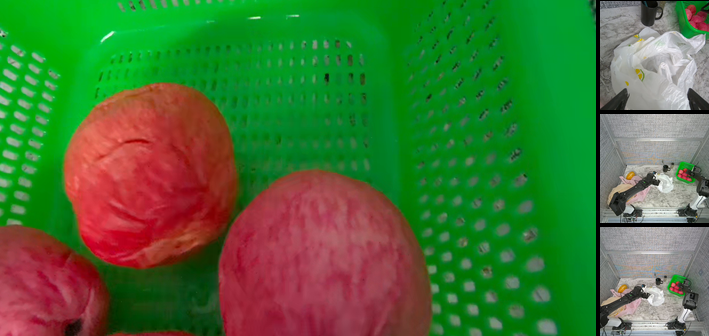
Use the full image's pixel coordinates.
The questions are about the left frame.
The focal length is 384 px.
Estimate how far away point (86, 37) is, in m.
0.252
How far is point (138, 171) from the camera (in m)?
0.140
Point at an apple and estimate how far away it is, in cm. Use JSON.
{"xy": [320, 295], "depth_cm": 11.5}
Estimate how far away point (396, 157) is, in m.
0.196
